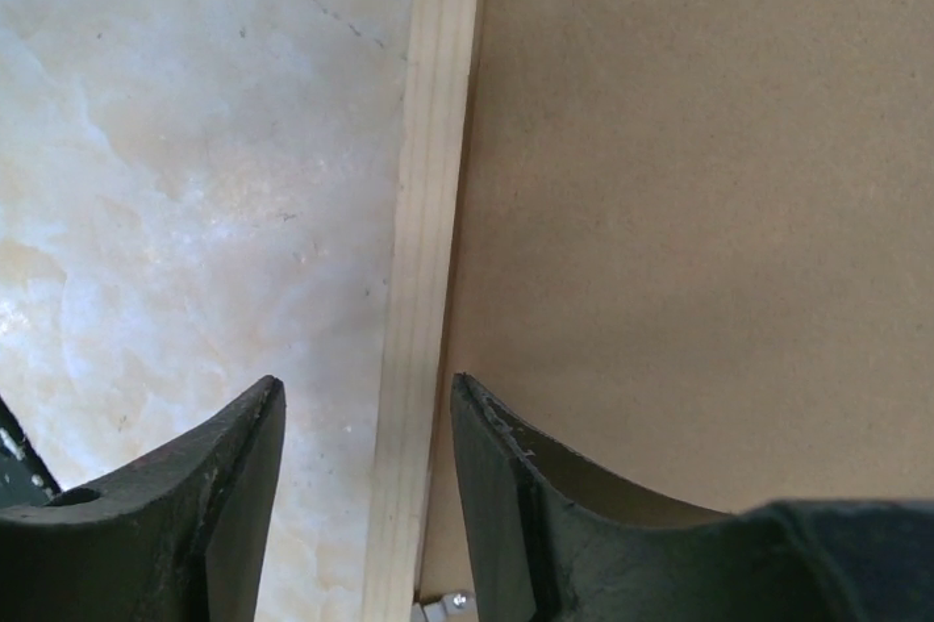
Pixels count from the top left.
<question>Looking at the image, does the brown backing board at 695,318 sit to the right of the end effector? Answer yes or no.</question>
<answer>yes</answer>
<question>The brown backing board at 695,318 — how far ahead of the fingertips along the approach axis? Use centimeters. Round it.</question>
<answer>Only counting the approach direction, the brown backing board at 695,318 is forward of the fingertip plane by 2 centimeters.</answer>
